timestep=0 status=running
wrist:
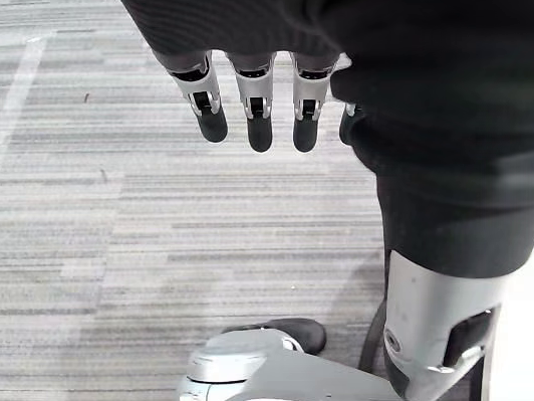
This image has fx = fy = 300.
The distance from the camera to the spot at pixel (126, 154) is 645 mm.
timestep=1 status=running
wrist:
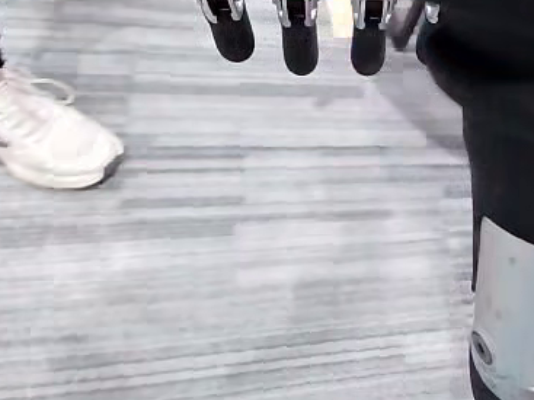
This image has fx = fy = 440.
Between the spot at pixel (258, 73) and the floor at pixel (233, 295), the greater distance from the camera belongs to the spot at pixel (258, 73).
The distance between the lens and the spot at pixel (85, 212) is 637 mm.
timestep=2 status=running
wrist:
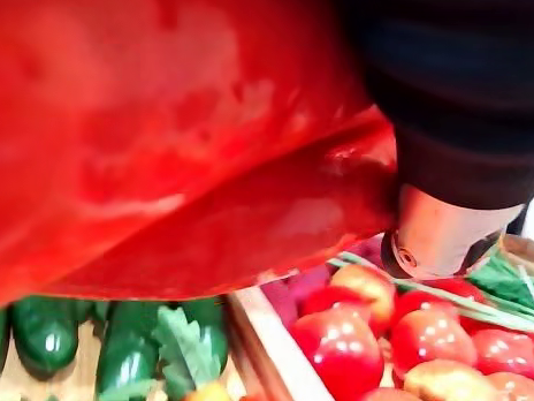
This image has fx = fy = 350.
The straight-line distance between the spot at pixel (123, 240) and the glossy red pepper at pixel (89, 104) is 29 mm.
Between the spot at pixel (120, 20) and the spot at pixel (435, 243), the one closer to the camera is the spot at pixel (120, 20).
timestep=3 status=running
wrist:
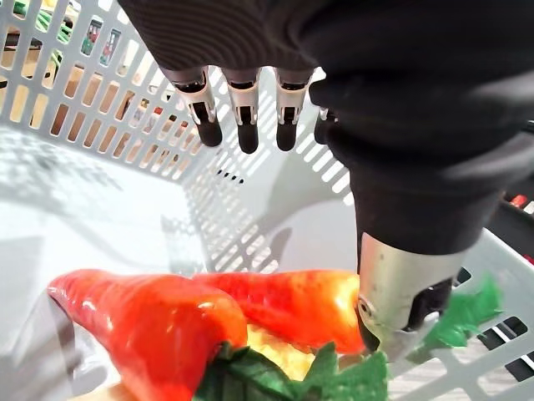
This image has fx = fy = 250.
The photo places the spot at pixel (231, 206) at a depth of 269 mm.
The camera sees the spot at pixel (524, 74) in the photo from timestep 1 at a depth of 56 mm.
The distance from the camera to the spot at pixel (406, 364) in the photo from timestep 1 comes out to 557 mm.
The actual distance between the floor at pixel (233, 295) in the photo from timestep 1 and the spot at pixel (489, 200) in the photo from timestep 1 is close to 540 mm.
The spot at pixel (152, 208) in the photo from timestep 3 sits 281 mm from the camera.
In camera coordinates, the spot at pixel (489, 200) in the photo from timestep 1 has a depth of 76 mm.
